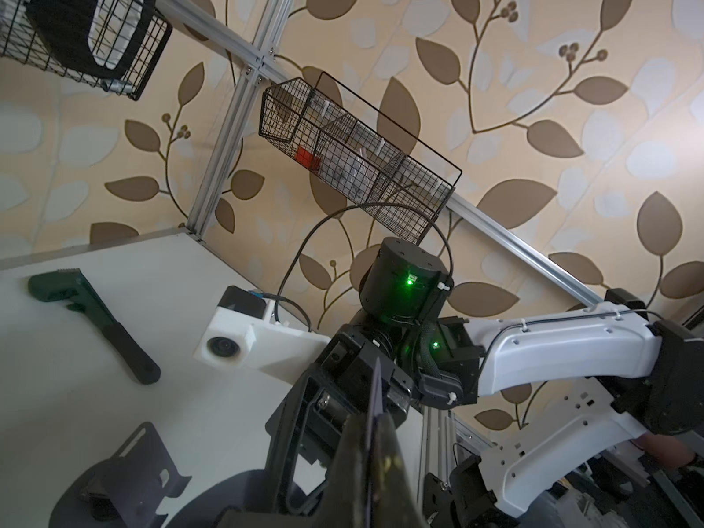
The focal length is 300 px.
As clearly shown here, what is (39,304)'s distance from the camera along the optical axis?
17.24 inches

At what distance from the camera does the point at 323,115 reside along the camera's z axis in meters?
0.631

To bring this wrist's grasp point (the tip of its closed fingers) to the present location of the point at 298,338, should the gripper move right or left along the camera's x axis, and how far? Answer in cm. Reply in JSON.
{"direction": "left", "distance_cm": 4.3}

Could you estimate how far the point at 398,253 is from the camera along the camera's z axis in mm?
247

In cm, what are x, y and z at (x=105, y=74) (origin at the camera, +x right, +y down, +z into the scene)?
(-24.2, -17.5, 30.5)

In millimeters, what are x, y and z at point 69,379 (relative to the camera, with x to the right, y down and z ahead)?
(-347, 133, 385)

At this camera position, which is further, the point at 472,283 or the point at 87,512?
the point at 472,283

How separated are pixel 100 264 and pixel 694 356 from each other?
2.671ft

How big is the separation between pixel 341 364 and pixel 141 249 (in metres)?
0.597

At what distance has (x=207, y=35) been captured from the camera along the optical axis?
0.528 m

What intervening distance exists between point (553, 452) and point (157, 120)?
0.789 m

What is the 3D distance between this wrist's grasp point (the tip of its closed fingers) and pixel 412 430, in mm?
603

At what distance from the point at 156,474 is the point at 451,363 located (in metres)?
0.314

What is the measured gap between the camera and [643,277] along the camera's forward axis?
0.553 metres

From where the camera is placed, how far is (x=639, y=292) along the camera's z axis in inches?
22.08

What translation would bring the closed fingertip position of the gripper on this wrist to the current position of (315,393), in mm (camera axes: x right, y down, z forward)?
(-28, 25, 90)

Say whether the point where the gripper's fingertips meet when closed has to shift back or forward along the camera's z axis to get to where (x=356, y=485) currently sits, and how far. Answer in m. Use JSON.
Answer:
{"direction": "back", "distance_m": 0.030}

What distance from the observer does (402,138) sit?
2.039 ft

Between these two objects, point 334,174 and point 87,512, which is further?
point 334,174

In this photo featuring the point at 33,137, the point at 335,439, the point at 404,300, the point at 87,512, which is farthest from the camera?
the point at 33,137

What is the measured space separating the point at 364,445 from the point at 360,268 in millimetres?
655

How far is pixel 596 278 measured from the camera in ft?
1.895

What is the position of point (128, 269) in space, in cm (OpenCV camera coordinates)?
(-40.6, 0.9, 56.3)

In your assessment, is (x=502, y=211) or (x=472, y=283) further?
(x=472, y=283)

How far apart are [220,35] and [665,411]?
0.805 meters

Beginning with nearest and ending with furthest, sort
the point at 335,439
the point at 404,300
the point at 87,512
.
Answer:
the point at 335,439 < the point at 404,300 < the point at 87,512

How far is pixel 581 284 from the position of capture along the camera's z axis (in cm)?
56.5
